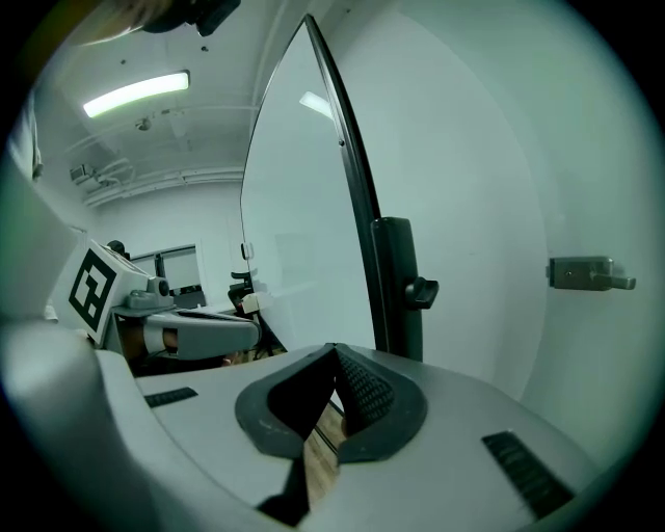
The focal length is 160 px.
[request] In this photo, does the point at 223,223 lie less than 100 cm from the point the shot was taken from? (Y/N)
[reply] N
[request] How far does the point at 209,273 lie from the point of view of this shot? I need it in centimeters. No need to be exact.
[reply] 212 cm
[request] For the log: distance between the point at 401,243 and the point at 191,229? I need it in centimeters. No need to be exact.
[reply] 309 cm
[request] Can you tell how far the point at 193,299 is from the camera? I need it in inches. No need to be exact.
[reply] 77 in
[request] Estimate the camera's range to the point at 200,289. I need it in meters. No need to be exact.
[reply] 2.05 m
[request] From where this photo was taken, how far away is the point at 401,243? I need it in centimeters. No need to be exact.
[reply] 11 cm
